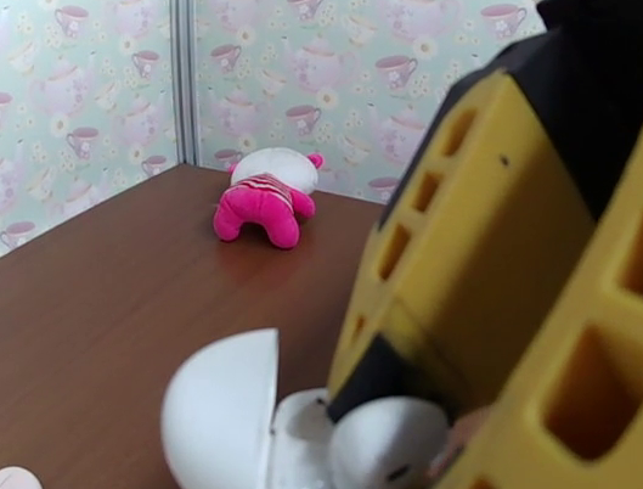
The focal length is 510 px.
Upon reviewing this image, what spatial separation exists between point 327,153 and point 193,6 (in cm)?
39.9

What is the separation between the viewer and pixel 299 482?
0.069 m

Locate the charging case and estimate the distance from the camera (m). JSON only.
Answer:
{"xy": [276, 483], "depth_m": 0.069}

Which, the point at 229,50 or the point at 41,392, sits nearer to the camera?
the point at 41,392

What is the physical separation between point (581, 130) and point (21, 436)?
44.4 cm

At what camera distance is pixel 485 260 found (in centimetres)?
8.2

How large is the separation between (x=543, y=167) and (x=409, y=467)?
55mm

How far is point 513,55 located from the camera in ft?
0.285

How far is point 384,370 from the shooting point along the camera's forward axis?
0.079 metres

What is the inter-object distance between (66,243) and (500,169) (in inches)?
27.32

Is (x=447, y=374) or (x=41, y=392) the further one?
(x=41, y=392)

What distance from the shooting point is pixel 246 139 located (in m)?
0.948

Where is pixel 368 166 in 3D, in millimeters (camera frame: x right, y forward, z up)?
(79, 850, 131)

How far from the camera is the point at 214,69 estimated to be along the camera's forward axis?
926 millimetres

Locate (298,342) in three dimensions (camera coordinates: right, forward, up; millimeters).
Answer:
(-22, 488, -93)

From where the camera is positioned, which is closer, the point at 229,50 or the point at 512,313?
the point at 512,313

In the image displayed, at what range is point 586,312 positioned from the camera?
40 millimetres

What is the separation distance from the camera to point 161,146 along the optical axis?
37.12 inches
